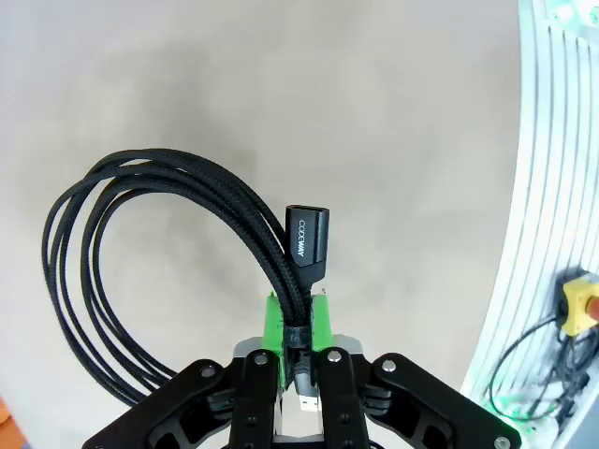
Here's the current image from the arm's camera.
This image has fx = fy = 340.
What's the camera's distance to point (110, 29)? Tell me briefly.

From the lens, point (110, 29) is about 18.8 centimeters away.

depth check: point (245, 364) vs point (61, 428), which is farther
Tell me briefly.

Out of point (245, 364) and point (61, 428), the one further from the camera is point (61, 428).

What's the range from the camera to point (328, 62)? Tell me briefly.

The camera is separated from point (328, 62) by 20.2 centimeters.

